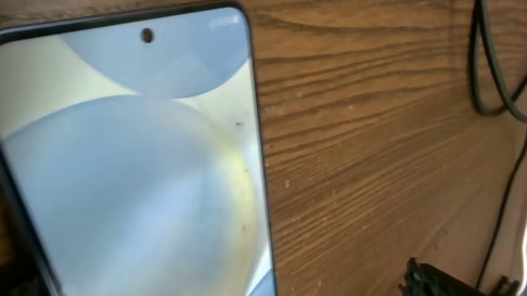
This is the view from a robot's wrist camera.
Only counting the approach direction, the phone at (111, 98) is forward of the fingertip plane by 1.2 cm.
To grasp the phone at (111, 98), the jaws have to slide left.
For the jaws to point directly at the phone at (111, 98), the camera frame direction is up.
